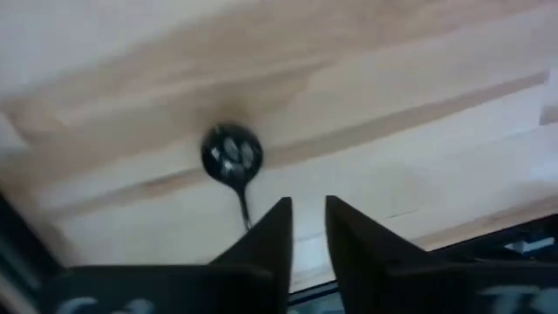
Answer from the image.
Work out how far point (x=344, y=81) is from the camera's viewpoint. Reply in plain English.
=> That's 18.1 cm.
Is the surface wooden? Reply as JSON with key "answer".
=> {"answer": "yes"}
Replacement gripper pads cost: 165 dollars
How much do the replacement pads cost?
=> The replacement gripper pads cost 165 dollars.
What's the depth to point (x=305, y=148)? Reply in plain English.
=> It's about 19.8 cm away.
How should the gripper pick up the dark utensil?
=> Close the fingers gently across its thin handle, then lift it straight up.
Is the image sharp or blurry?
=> Somewhat blurry
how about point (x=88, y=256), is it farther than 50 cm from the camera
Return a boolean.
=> false
